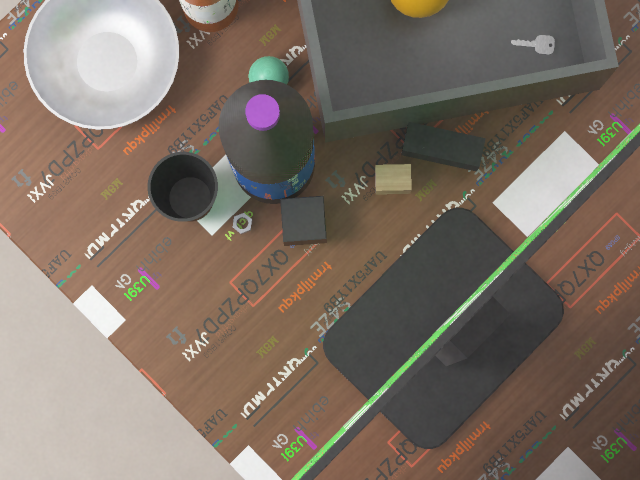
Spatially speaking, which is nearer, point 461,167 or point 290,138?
point 290,138

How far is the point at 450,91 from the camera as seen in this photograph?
166.1 centimetres

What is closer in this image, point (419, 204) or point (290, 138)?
point (290, 138)

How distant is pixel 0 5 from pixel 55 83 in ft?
3.114

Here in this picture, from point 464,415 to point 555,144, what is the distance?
1.003 feet

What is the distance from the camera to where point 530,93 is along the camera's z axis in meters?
1.720

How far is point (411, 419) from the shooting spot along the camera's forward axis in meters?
1.737

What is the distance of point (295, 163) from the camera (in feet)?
5.077

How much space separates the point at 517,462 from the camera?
1.742 metres

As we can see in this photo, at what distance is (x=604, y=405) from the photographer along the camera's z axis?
174.8 cm

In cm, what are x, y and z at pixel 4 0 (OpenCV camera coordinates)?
(-50.7, -38.5, 266.8)

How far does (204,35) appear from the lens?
5.875 feet

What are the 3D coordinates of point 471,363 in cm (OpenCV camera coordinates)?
(15.9, 13.0, 174.3)

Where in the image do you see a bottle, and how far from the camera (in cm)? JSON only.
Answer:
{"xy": [268, 140], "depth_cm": 150.0}

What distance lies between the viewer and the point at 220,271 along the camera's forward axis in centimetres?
176.4

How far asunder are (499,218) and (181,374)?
0.376 meters

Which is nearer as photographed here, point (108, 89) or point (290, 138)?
point (290, 138)

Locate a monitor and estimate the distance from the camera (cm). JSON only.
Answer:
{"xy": [429, 303], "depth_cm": 175.0}

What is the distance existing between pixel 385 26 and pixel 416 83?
71 mm
